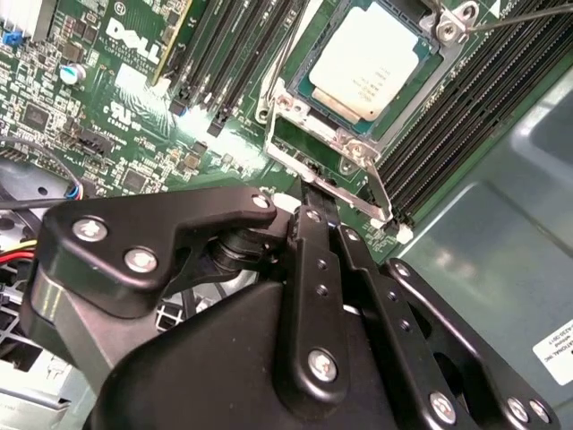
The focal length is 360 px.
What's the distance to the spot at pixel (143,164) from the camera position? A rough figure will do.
20 centimetres.
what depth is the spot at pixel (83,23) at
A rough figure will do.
16 centimetres.
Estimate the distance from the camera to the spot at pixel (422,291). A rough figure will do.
11 centimetres.
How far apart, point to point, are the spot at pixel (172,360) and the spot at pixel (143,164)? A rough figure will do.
16 centimetres.
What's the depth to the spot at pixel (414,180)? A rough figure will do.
21 centimetres.
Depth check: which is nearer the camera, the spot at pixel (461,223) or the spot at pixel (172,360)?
The spot at pixel (172,360).
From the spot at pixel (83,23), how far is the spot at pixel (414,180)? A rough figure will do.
19 centimetres.
